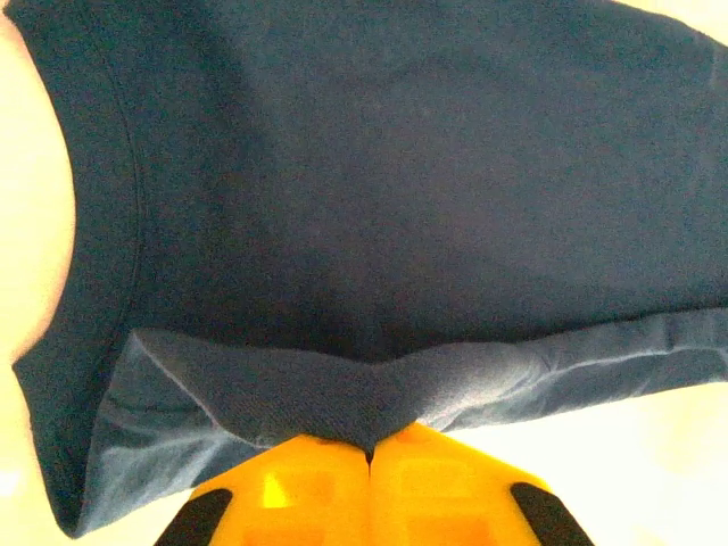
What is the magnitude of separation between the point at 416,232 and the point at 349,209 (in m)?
0.045

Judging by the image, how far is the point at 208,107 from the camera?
0.195 m

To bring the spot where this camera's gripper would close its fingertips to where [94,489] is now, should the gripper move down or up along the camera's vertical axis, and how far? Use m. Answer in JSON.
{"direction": "down", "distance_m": 0.057}

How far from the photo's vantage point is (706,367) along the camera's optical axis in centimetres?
39.4

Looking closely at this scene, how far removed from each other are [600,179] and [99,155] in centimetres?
31.7

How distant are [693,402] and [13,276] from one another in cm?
56.7

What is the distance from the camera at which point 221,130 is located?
19.9 centimetres

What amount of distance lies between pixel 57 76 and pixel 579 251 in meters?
0.321

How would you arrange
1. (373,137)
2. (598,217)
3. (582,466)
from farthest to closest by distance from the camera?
(582,466)
(598,217)
(373,137)

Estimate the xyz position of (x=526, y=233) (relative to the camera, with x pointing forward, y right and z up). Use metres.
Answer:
(0.300, 0.109, 0.026)

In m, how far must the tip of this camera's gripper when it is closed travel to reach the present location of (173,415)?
0.135

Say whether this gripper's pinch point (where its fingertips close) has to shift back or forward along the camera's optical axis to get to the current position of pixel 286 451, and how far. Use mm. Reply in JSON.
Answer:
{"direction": "back", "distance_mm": 19}

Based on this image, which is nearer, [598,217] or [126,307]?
[126,307]

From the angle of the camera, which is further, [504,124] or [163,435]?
[504,124]

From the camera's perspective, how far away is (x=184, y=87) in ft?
0.620

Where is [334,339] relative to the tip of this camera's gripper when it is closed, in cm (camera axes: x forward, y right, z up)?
(15.3, -1.8, -0.2)

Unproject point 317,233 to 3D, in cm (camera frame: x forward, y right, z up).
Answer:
(23.0, -2.4, 2.0)

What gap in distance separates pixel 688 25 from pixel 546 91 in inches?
6.37

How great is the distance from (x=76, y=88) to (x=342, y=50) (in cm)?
11.7

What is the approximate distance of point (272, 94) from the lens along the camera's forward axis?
0.207 metres

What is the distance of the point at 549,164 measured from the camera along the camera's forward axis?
0.300m

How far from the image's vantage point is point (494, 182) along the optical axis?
279 millimetres

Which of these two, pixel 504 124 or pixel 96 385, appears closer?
pixel 96 385

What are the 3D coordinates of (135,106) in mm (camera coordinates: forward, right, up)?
(182, -94, 68)

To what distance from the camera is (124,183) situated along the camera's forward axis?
185mm

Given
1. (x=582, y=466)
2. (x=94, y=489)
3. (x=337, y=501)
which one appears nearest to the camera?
(x=337, y=501)

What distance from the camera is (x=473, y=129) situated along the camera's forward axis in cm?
26.5
